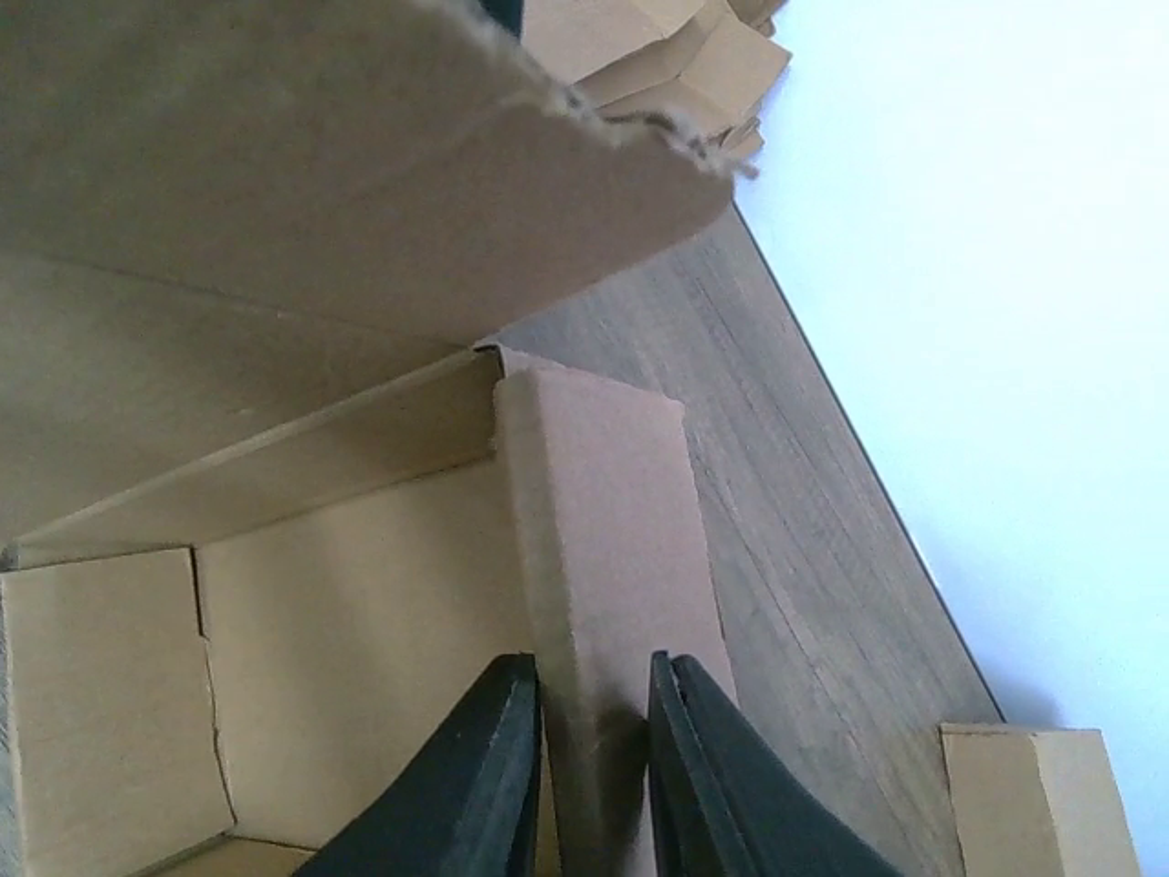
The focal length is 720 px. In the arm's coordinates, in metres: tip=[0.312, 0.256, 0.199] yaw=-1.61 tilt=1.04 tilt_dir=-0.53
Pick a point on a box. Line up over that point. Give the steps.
Box: at (375, 470)
Where the gripper would land: (592, 695)
Offset right in the picture ≈ -0.012 m
Offset up in the picture ≈ 0.047 m
Picture right, in the arm's axes = (cos(yaw), sin(yaw)) = (cos(-1.61), sin(-1.61)) = (-0.039, -0.999)
Picture up, in the arm's axes = (-sin(yaw), cos(yaw)) = (0.999, -0.039)
Move = offset right × picture right + offset up × picture up = -0.012 × (-0.039, -0.999) + 0.047 × (0.999, -0.039) = (0.047, 0.010) m
Target = tip + move = (0.312, 0.256) + (0.047, 0.010) = (0.359, 0.266) m
Length of the move = √(0.047² + 0.010²) = 0.048 m
Lined up to begin with (within 0.02 m)? 0.048 ≥ 0.02, so no
